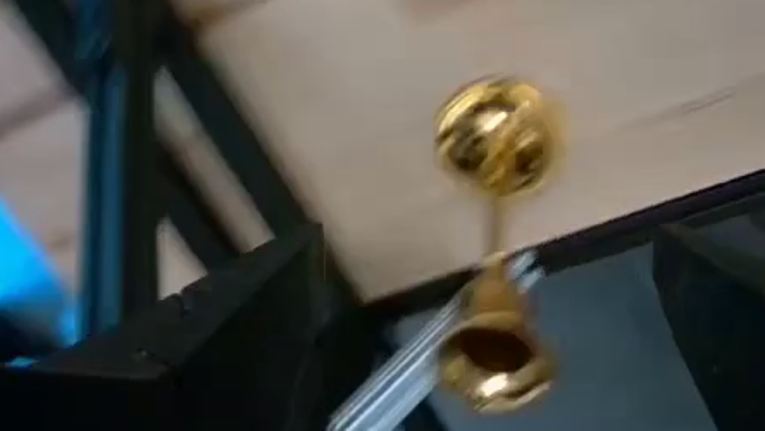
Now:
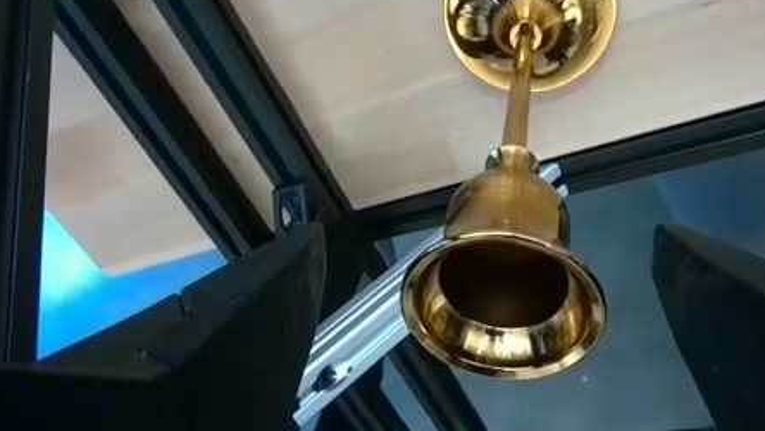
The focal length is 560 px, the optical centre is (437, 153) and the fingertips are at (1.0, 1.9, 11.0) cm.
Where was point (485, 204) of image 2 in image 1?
[476, 302]
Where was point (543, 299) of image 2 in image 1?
[517, 357]
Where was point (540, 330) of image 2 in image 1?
[516, 377]
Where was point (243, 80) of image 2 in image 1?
[277, 200]
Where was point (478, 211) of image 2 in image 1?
[472, 307]
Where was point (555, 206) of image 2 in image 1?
[523, 298]
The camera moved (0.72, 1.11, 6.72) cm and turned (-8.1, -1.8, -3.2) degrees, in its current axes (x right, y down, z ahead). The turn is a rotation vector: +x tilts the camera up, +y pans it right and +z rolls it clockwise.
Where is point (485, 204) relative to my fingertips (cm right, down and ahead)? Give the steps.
Match in image 1: (476, 302)
Lens distortion: small, but the parallax is too slight for a reliable depth
Depth ≈ 9.9 cm
Right of the camera = (x − centre x) × depth / focal length = (485 − 437) × 9.9 / 560 = 0.8 cm
Down from the camera = (y − centre y) × depth / focal length = (204 − 153) × 9.9 / 560 = 0.9 cm
Offset = (right, down, depth) − fingertips = (0.8, 0.9, 9.9) − (1.0, 1.9, 11.0) = (-0.2, -1.0, -1.1) cm
Between the fingers? maybe
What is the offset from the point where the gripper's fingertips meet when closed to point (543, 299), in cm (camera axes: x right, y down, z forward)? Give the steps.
Match in image 1: (517, 357)
Lens distortion: small, but the parallax is too slight for a reliable depth
Depth ≈ 9.4 cm
Right of the camera = (x − centre x) × depth / focal length = (543 − 437) × 9.4 / 560 = 1.8 cm
Down from the camera = (y − centre y) × depth / focal length = (299 − 153) × 9.4 / 560 = 2.5 cm
Offset = (right, down, depth) − fingertips = (1.8, 2.5, 9.4) − (1.0, 1.9, 11.0) = (0.8, 0.6, -1.6) cm
Between the fingers? yes
